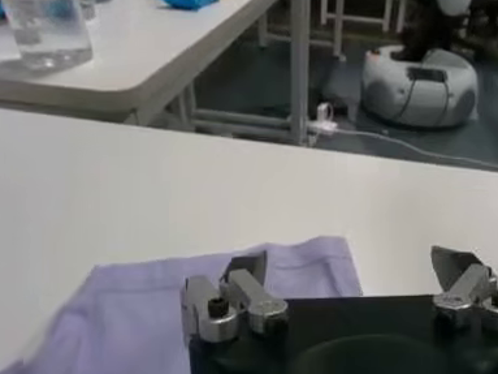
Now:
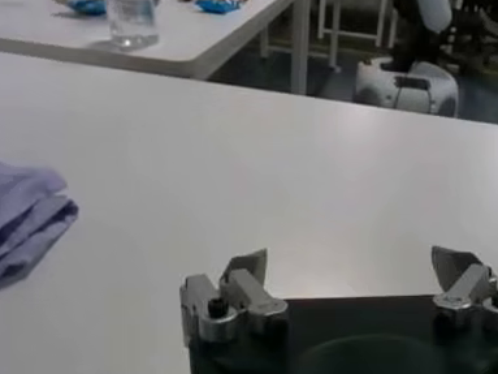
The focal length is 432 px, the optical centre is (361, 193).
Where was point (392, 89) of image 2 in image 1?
[404, 82]
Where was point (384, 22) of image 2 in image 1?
[392, 4]
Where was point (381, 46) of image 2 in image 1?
[389, 30]
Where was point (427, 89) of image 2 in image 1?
[443, 81]
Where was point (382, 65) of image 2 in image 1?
[392, 54]
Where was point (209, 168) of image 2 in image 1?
[114, 341]
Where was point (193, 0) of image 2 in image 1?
out of view
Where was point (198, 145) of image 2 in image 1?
[105, 275]
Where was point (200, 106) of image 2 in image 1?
[128, 179]
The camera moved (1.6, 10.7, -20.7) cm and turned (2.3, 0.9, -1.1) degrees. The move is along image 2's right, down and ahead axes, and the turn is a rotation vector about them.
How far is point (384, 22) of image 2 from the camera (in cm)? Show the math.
In image 1: (392, 4)
Lens distortion: small
Without the rotation = (392, 4) rotated by (-2.3, -0.9, 1.1) degrees = (388, 25)
Parallax in x = 388 - 384 = 4 px, too small to triangulate
Depth ≈ 373.2 cm
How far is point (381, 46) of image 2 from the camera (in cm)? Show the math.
In image 1: (389, 30)
Lens distortion: small
Without the rotation = (389, 30) rotated by (-2.3, -0.9, 1.1) degrees = (385, 50)
Parallax in x = 385 - 381 = 4 px, too small to triangulate
Depth ≈ 366.6 cm
